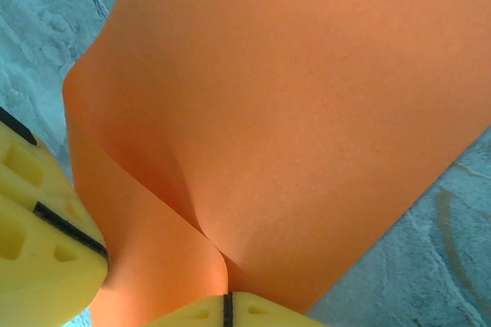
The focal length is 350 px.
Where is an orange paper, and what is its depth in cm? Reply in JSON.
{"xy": [281, 108], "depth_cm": 8.3}
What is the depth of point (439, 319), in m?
0.075
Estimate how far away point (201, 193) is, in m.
0.095
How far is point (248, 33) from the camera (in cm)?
8.4
